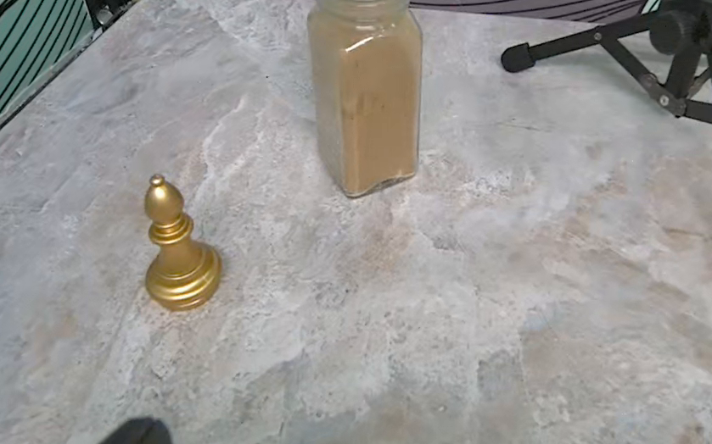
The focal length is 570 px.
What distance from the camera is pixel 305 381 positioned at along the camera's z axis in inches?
9.51

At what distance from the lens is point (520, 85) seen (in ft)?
1.204

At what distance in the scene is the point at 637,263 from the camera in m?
0.264

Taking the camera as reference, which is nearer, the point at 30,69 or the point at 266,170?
the point at 266,170

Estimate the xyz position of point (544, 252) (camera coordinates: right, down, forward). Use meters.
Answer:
(0.093, 0.014, 0.274)

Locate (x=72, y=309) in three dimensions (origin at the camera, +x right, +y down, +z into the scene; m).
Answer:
(-0.118, 0.032, 0.277)

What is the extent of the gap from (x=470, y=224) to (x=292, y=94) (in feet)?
0.504

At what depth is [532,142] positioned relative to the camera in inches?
12.85

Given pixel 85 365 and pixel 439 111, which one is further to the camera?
pixel 439 111

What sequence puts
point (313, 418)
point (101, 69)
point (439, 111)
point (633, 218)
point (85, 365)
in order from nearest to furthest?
point (313, 418) < point (85, 365) < point (633, 218) < point (439, 111) < point (101, 69)

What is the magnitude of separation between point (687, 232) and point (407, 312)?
14.9 cm

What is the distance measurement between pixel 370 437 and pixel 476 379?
0.046m

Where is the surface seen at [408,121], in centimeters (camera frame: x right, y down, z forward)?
(2.8, -4.8, 28.6)

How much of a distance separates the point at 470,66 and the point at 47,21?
0.307 m

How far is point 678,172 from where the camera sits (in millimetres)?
302

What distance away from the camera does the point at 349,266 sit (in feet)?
0.907

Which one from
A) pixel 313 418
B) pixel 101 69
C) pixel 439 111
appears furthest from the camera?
pixel 101 69

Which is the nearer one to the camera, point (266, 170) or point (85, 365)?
point (85, 365)

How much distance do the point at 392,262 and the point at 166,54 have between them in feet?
0.794

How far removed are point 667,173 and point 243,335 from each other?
0.235 m

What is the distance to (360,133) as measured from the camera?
27.7cm

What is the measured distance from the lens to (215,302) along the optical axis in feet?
0.888

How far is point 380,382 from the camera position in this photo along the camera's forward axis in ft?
0.783
